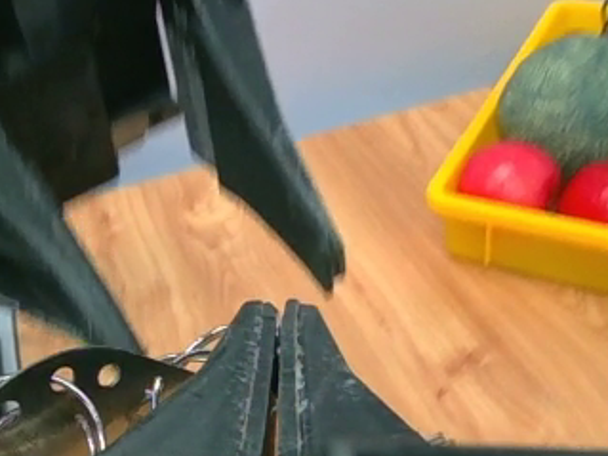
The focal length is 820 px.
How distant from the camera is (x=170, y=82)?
10.45 inches

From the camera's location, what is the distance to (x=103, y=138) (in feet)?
0.80

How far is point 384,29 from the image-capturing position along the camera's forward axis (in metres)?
0.81

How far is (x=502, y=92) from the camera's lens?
662 mm

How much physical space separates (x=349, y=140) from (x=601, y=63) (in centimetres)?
24.7

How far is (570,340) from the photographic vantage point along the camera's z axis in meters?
0.55

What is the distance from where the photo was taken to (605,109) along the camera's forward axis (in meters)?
0.60

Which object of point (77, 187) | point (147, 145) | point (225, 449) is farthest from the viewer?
point (147, 145)

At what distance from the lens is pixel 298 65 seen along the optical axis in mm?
801

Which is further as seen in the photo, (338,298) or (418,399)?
(338,298)

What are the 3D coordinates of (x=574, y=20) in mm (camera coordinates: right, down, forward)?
(266, -205, 813)

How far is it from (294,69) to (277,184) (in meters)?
0.60

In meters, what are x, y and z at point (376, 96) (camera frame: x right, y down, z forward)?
(0.074, -0.136, 0.852)

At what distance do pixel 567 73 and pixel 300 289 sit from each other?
25.4 cm

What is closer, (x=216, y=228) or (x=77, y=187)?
(x=77, y=187)

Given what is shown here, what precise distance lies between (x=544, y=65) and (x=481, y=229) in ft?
0.46

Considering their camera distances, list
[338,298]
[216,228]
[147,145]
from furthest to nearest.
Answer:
[147,145], [216,228], [338,298]

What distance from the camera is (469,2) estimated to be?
2.732 ft

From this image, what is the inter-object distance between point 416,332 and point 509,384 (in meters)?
0.07

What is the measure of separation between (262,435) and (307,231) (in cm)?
13.1

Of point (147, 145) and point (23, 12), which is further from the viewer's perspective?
point (147, 145)

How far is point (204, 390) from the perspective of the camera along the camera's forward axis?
9.9 cm

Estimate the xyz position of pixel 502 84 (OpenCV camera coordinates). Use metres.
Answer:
(0.164, -0.118, 0.682)
